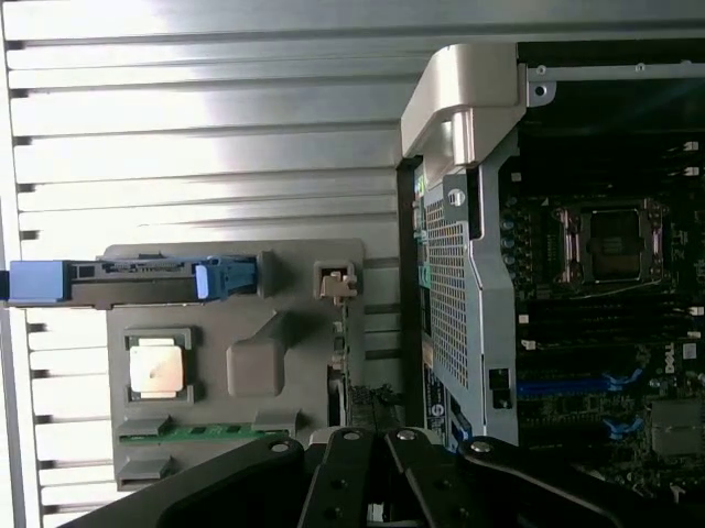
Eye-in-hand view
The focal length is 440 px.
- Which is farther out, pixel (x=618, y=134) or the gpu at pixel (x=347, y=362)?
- Pixel (x=618, y=134)
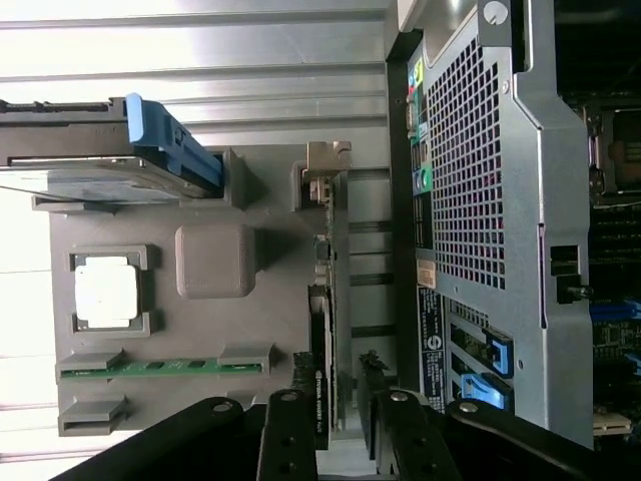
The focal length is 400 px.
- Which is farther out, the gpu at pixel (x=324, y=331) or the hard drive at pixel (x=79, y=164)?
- The gpu
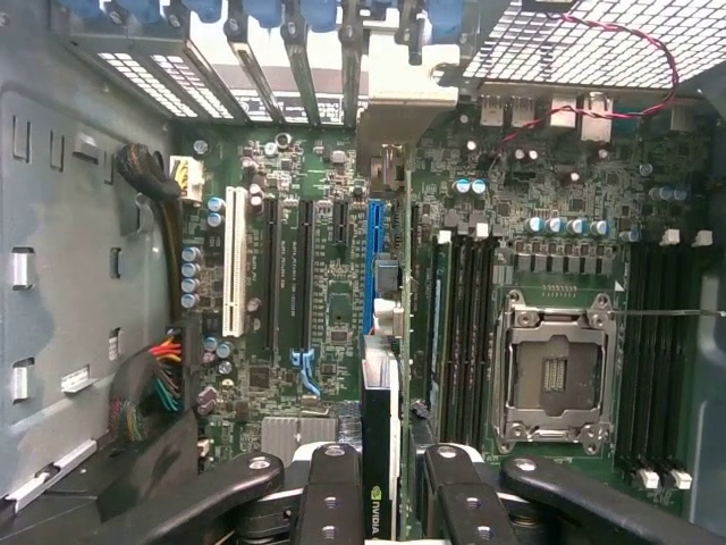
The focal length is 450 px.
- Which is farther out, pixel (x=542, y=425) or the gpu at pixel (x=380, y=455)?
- Pixel (x=542, y=425)
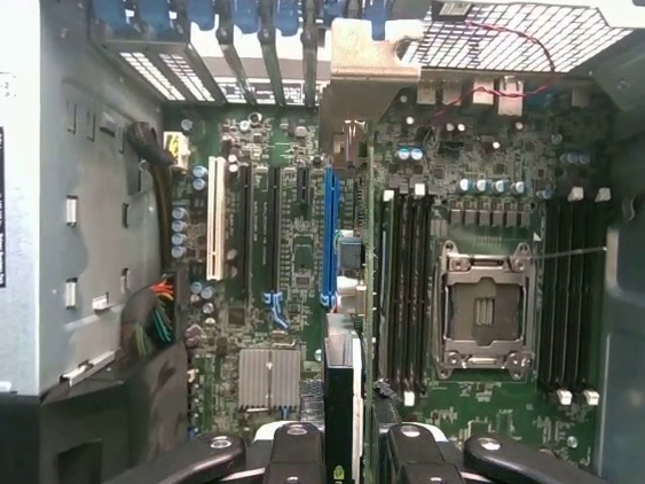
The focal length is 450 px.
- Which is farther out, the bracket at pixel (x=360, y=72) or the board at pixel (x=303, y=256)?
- The board
